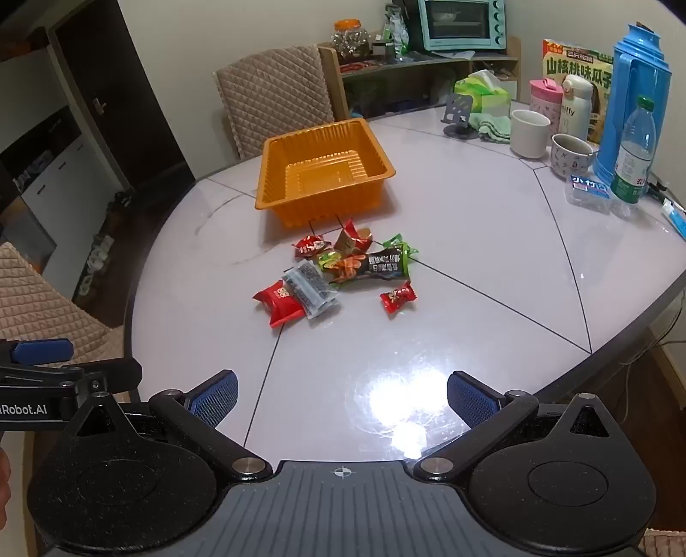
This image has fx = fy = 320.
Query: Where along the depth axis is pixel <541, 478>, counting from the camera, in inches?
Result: 1.8 inches
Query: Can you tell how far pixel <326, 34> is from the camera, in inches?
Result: 43.2 inches
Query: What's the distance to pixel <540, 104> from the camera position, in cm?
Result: 50.2 centimetres
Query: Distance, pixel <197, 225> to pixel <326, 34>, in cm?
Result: 119.0 centimetres
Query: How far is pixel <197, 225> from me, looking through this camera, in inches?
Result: 23.1 inches
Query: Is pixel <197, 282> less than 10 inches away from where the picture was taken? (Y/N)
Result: N
